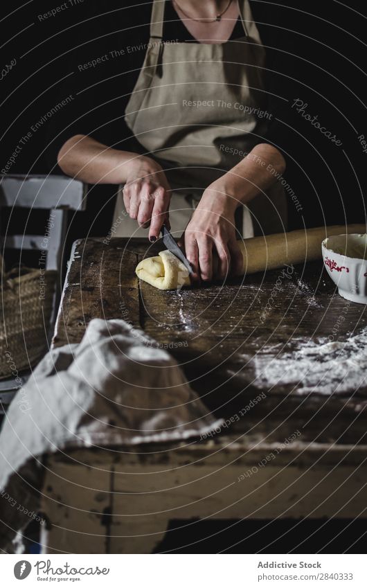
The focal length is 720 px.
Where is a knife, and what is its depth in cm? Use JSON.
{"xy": [175, 248], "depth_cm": 140.9}
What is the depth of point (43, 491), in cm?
97.1
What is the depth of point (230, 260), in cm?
141.4
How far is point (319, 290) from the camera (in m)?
1.378
